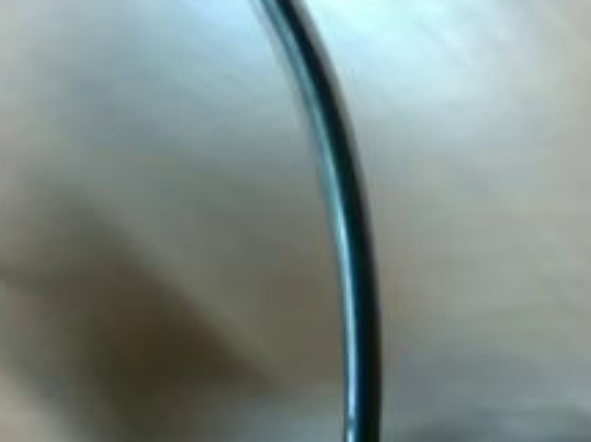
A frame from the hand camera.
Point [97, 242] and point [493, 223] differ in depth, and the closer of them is point [493, 223].
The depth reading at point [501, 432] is 159 millimeters.
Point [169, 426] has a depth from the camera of 214 millimeters.
